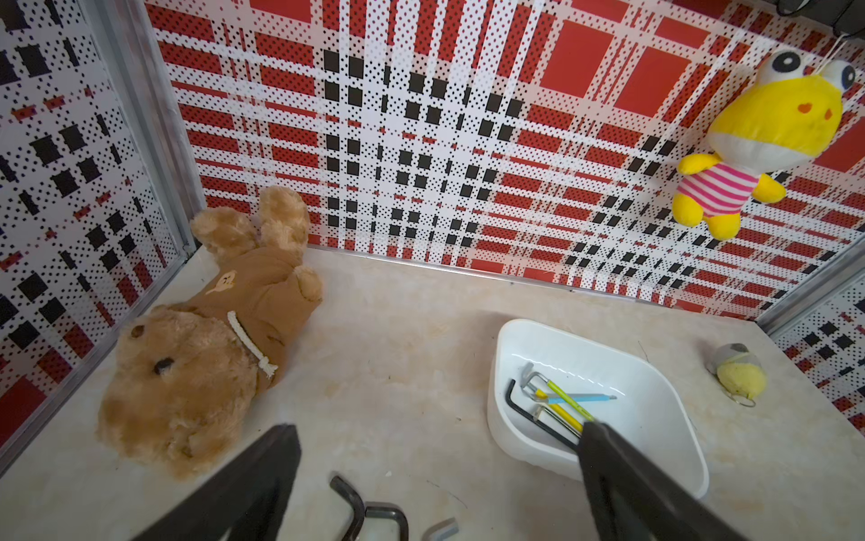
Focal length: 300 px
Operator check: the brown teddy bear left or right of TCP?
left
